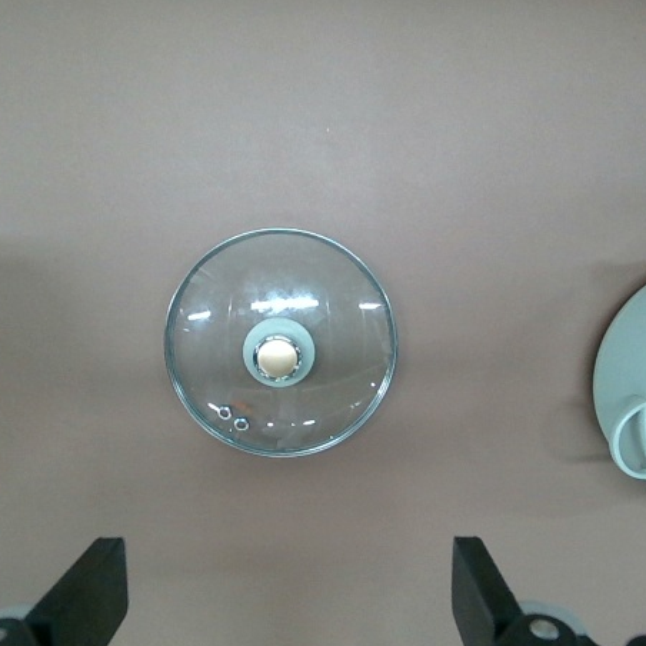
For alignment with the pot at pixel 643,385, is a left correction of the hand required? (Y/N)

N

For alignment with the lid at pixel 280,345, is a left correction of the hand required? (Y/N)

Y

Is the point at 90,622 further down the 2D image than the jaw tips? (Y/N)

Y

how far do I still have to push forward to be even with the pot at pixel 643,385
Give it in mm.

337

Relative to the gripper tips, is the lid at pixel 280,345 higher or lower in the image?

higher

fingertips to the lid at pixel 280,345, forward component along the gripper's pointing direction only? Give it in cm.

36

